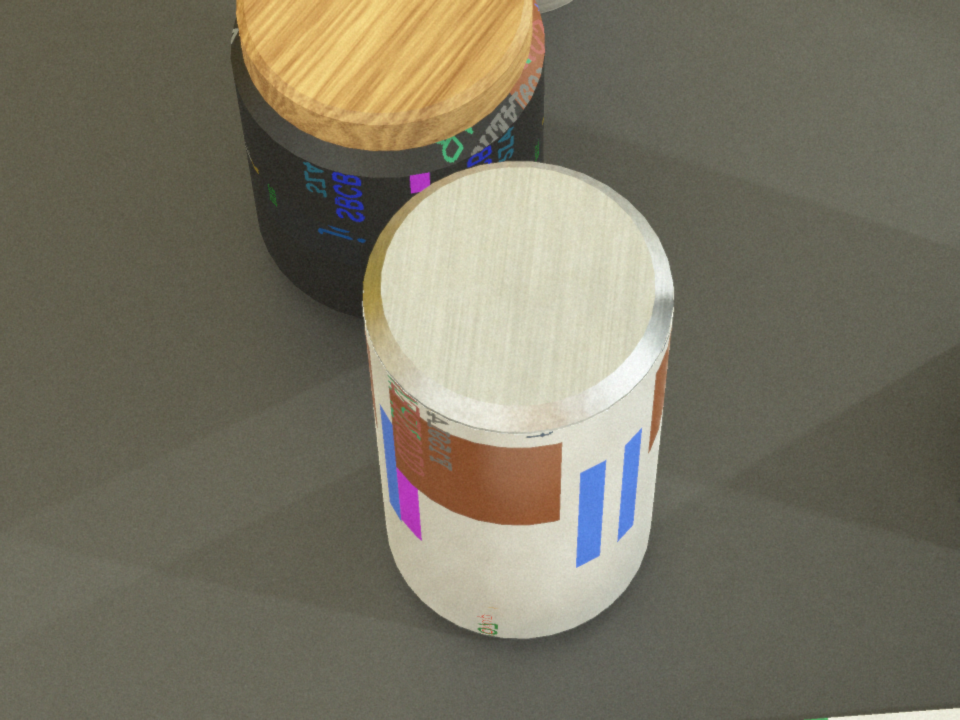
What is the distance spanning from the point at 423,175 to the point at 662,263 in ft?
0.278

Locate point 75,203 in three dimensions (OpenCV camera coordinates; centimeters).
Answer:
(-10.9, -4.2, 71.2)

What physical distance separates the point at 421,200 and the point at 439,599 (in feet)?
0.383

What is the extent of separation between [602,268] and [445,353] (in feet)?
0.127

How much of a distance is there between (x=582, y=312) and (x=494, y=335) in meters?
0.019

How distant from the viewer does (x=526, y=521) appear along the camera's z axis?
586mm

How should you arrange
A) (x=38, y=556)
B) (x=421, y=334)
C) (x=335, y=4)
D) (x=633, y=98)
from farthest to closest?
(x=633, y=98) → (x=38, y=556) → (x=335, y=4) → (x=421, y=334)

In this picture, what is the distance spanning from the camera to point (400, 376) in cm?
55.2

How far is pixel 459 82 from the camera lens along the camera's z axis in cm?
61.3

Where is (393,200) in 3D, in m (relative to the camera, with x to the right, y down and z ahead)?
(-0.021, -0.038, 0.634)

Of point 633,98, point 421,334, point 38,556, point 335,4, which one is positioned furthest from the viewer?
point 633,98

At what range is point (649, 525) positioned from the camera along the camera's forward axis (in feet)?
2.126

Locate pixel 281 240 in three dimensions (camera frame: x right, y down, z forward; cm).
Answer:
(-5.1, -3.1, 67.7)

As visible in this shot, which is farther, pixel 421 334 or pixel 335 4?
pixel 335 4

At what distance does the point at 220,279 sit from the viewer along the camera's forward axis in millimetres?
701

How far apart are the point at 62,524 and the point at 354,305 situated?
3.65 inches

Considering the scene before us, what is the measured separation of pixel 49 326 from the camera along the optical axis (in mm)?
695

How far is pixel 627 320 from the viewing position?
1.817 feet

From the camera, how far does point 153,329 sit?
694mm

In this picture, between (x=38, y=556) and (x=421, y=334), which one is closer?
(x=421, y=334)

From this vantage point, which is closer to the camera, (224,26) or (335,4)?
(335,4)

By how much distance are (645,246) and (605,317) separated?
0.019 metres

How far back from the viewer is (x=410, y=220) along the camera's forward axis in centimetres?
56.6
